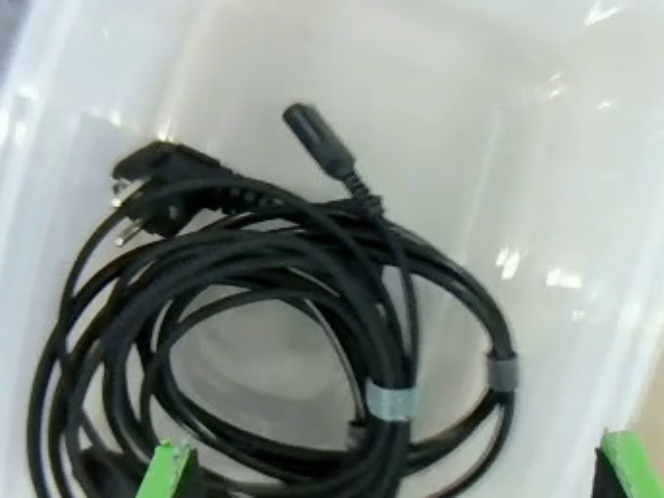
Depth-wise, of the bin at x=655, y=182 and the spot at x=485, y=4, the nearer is the bin at x=655, y=182.
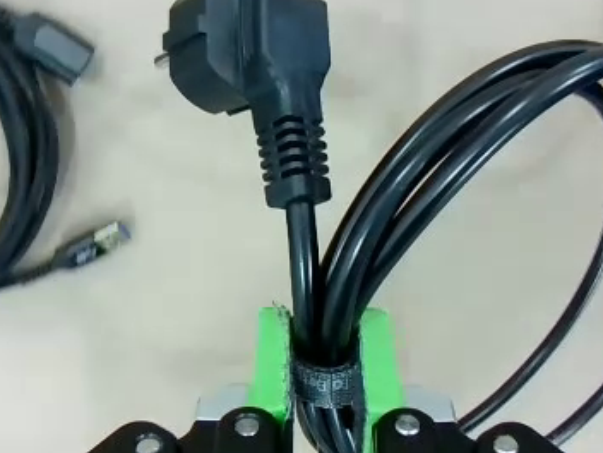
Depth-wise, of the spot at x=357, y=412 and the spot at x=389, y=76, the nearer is the spot at x=357, y=412.
